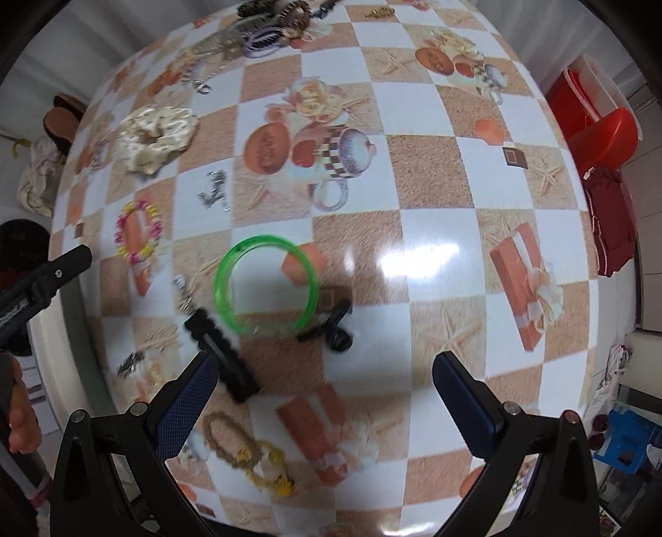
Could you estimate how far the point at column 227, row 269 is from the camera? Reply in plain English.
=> The point at column 227, row 269 lies at roughly 0.187m from the camera.
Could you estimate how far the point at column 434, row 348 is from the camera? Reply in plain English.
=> The point at column 434, row 348 lies at roughly 0.169m from the camera.
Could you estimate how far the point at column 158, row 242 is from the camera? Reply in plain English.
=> The point at column 158, row 242 lies at roughly 0.200m from the camera.
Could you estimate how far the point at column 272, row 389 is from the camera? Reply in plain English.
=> The point at column 272, row 389 lies at roughly 0.183m from the camera.
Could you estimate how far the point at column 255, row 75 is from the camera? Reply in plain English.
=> The point at column 255, row 75 lies at roughly 0.196m from the camera.
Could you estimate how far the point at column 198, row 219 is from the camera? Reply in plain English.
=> The point at column 198, row 219 lies at roughly 0.195m from the camera.
